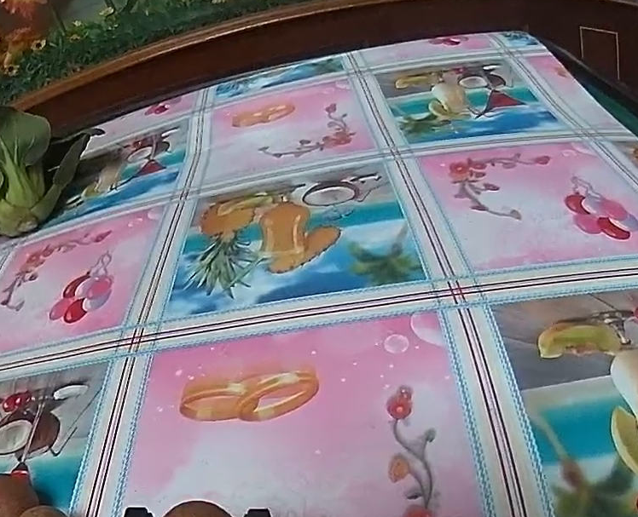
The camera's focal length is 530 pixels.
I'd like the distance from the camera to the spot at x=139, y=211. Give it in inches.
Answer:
13.8 in.
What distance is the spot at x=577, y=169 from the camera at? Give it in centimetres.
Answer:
That's 30.2 cm.
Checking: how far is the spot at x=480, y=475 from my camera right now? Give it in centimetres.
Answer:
Looks like 15.2 cm.
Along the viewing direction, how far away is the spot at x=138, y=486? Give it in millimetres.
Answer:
Close to 166 mm.
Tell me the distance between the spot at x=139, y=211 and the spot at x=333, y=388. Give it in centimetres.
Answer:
Roughly 22.1 cm.
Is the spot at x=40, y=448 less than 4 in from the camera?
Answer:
No.
